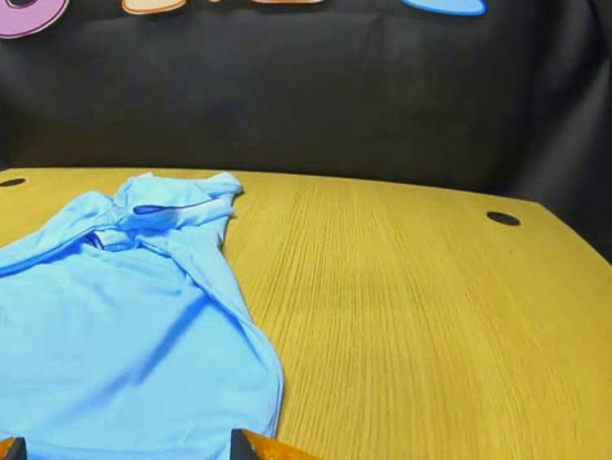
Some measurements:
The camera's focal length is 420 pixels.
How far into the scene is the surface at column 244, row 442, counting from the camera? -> 13.1 cm
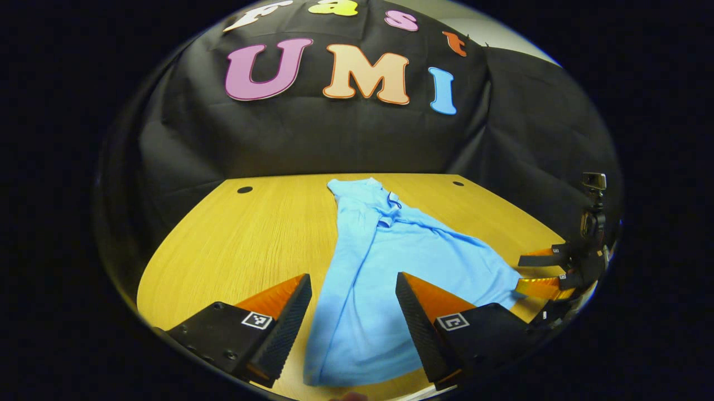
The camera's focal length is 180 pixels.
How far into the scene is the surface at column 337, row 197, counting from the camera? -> 44.6 cm
